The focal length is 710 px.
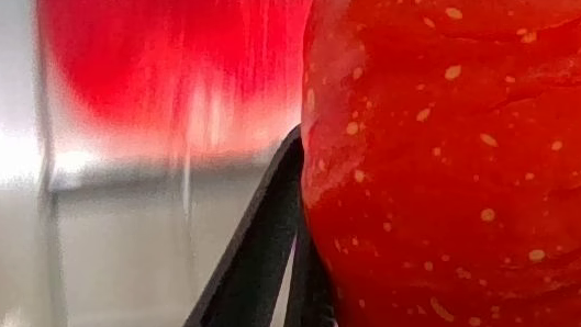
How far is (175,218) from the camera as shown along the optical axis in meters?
0.341

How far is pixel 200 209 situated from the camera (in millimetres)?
338

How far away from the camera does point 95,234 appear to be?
1.144 ft

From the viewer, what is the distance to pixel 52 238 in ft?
1.167
